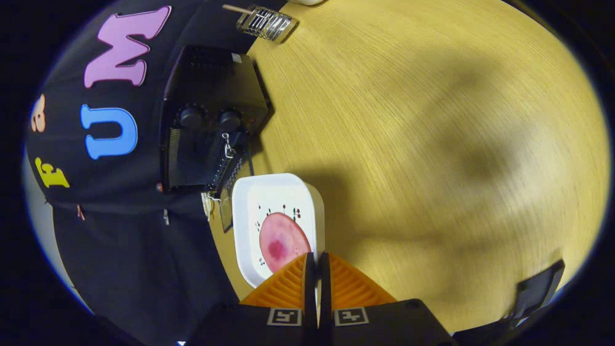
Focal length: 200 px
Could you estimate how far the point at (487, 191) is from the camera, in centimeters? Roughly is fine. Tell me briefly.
Roughly 12 cm from the viewpoint.
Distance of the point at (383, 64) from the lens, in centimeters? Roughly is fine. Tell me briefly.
Close to 18 cm.
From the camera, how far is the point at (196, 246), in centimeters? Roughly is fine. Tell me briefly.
About 88 cm.
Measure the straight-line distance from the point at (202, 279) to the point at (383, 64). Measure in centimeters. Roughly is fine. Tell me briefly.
The distance is about 115 cm.
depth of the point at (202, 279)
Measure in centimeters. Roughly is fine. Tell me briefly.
Estimated at 79 cm.
